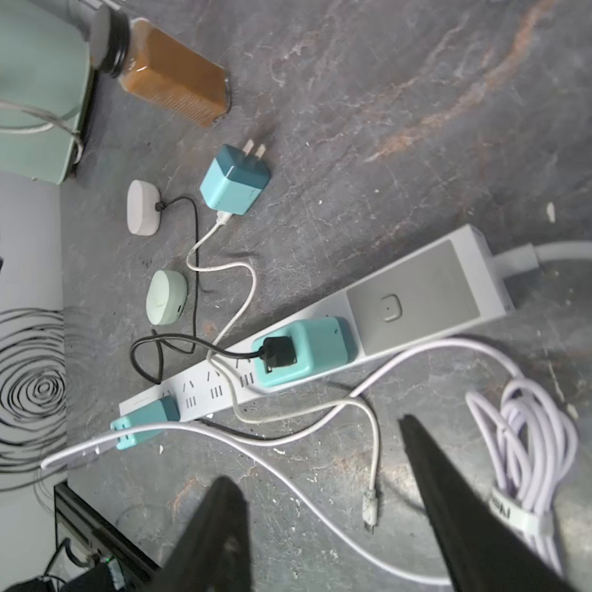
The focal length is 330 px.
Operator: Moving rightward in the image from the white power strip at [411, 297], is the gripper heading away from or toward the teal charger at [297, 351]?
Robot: away from
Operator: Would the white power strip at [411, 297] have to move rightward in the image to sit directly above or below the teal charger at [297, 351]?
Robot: no
